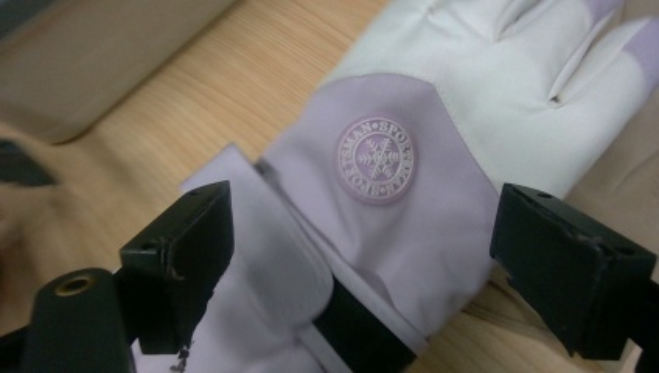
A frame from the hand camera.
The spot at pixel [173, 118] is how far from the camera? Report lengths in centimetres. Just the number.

23.3

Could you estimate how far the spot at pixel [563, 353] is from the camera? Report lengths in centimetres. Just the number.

14.0

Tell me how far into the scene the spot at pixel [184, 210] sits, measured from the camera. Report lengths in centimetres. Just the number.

7.8

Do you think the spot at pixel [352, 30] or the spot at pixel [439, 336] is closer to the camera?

spot at pixel [439, 336]

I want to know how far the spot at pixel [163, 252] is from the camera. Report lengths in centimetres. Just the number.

6.2

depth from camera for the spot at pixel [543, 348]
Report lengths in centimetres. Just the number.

14.2

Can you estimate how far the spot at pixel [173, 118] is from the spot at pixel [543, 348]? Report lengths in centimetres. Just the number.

24.7

